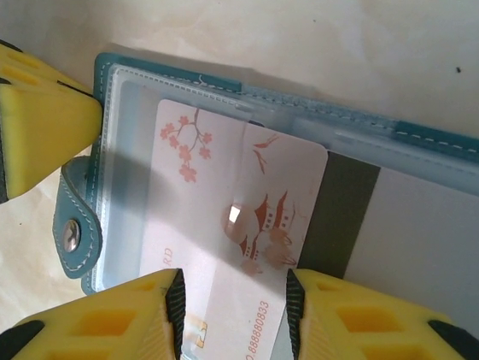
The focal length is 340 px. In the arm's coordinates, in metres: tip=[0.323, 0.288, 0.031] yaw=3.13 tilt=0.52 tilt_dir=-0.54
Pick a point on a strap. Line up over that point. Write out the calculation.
Strap: pixel (75, 227)
Going straight down, the gripper lands at: (255, 263)
Gap right in the picture ≈ -0.054 m
Gap up in the picture ≈ 0.010 m
Picture right, in the arm's axes = (cos(yaw), sin(yaw)) = (cos(3.13), sin(3.13)) = (-1.000, 0.012)
Picture up, in the arm's axes = (-sin(yaw), cos(yaw)) = (-0.012, -1.000)
Move = gap right * picture right + gap up * picture up = -0.054 * (-1.000, 0.012) + 0.010 * (-0.012, -1.000) = (0.054, -0.011) m
Goal = tip + move = (0.323, 0.288) + (0.054, -0.011) = (0.377, 0.277) m
Length of the move = sqrt(0.054^2 + (-0.011)^2) = 0.055 m
Lined up already (within 0.02 m)? 0.055 >= 0.02, so no
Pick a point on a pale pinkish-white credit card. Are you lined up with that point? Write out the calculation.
Pale pinkish-white credit card: pixel (235, 184)
Going straight down, the gripper lands at: (255, 263)
Gap right in the picture ≈ -0.007 m
Gap up in the picture ≈ 0.025 m
Picture right, in the arm's axes = (cos(yaw), sin(yaw)) = (cos(3.13), sin(3.13)) = (-1.000, 0.012)
Picture up, in the arm's axes = (-sin(yaw), cos(yaw)) = (-0.012, -1.000)
Move = gap right * picture right + gap up * picture up = -0.007 * (-1.000, 0.012) + 0.025 * (-0.012, -1.000) = (0.007, -0.025) m
Goal = tip + move = (0.323, 0.288) + (0.007, -0.025) = (0.330, 0.263) m
Length of the move = sqrt(0.007^2 + (-0.025)^2) = 0.026 m
Lined up (within 0.02 m)? 0.026 >= 0.02, so no
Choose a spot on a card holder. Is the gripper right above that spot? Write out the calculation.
Card holder: pixel (367, 144)
Going straight down, the gripper lands at: (255, 263)
Gap right in the picture ≈ 0.030 m
Gap up in the picture ≈ 0.039 m
Picture right, in the arm's axes = (cos(yaw), sin(yaw)) = (cos(3.13), sin(3.13)) = (-1.000, 0.012)
Picture up, in the arm's axes = (-sin(yaw), cos(yaw)) = (-0.012, -1.000)
Move = gap right * picture right + gap up * picture up = 0.030 * (-1.000, 0.012) + 0.039 * (-0.012, -1.000) = (-0.030, -0.039) m
Goal = tip + move = (0.323, 0.288) + (-0.030, -0.039) = (0.293, 0.249) m
Length of the move = sqrt((-0.030)^2 + (-0.039)^2) = 0.049 m
Lined up (within 0.02 m)? 0.049 >= 0.02, so no
